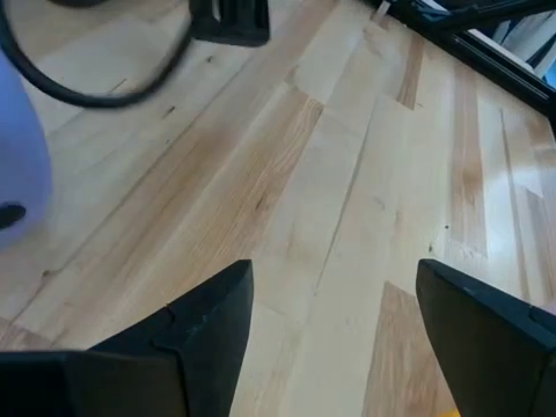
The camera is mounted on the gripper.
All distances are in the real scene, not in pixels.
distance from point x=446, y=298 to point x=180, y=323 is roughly 60mm
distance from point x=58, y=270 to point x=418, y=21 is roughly 547mm
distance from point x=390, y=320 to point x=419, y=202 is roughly 119mm
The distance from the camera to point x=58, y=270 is 179mm.
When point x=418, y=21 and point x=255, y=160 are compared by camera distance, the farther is point x=418, y=21.
